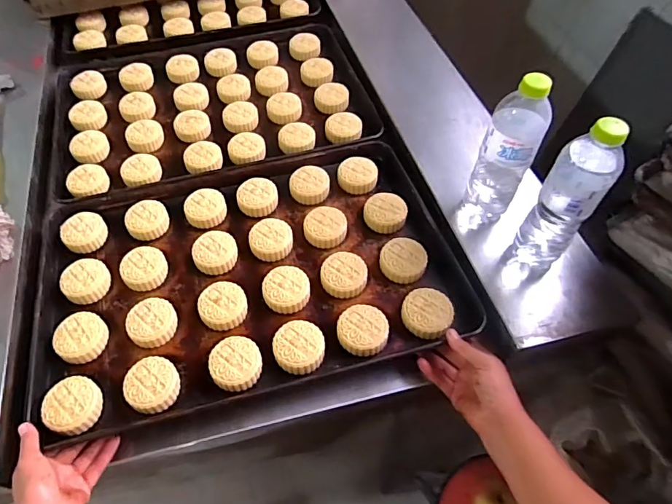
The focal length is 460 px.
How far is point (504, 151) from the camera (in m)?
0.581
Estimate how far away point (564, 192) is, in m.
0.532
